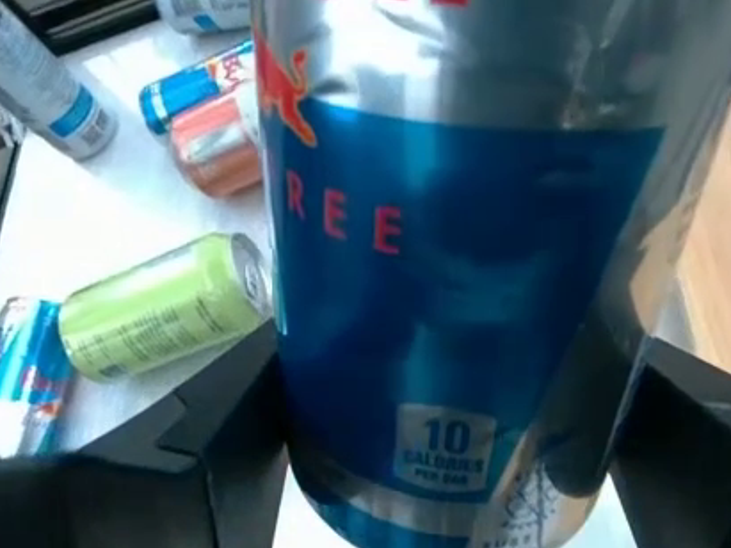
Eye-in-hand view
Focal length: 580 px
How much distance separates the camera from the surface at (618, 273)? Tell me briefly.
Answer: Depth: 0.063 metres.
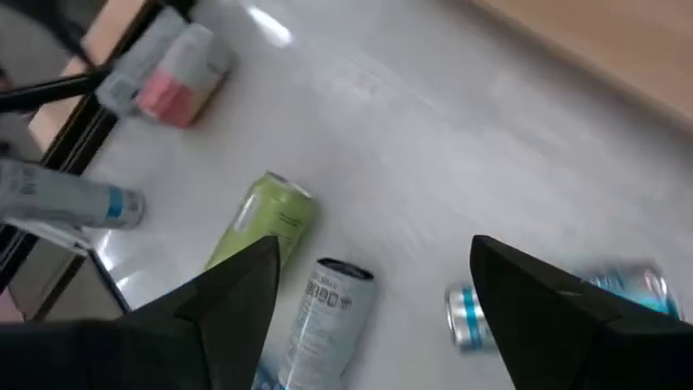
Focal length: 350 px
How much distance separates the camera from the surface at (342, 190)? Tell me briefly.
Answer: Depth: 0.360 metres.
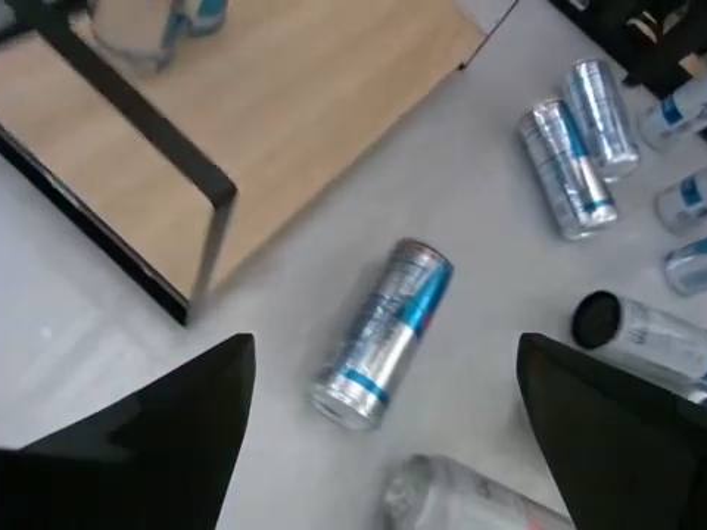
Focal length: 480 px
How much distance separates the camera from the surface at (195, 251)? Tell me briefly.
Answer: Depth: 0.291 metres.
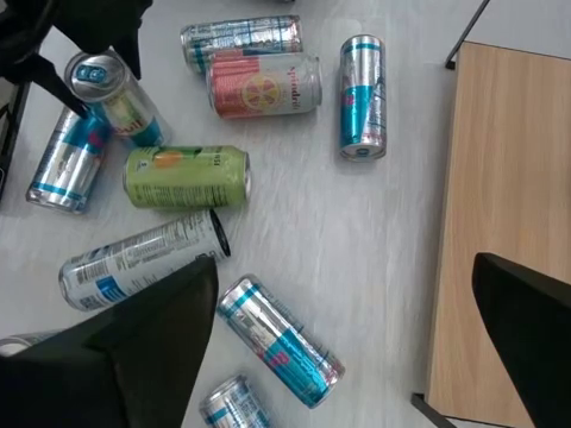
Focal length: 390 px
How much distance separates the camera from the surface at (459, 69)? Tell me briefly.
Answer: Depth: 0.425 metres.
